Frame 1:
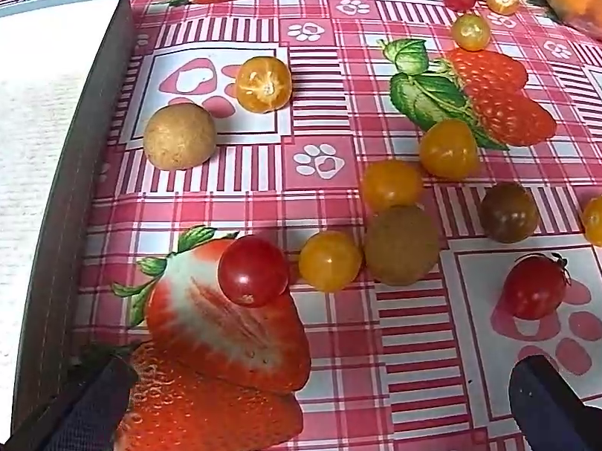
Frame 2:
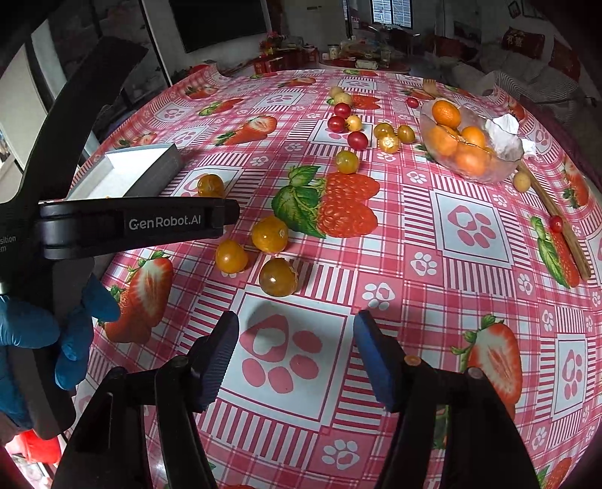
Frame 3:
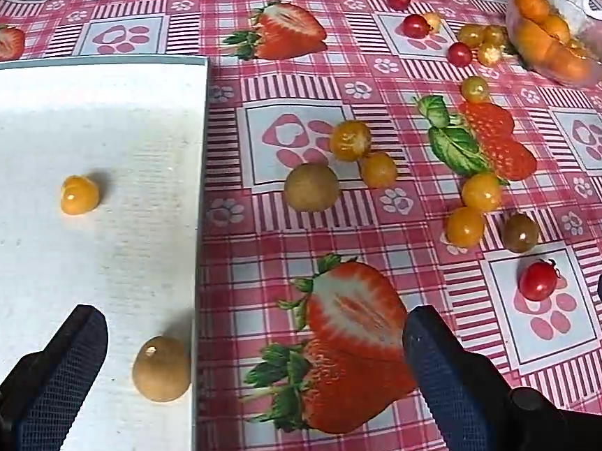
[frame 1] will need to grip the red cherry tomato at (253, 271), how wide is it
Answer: 2.2 centimetres.
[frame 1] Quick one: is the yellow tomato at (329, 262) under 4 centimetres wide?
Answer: Yes.
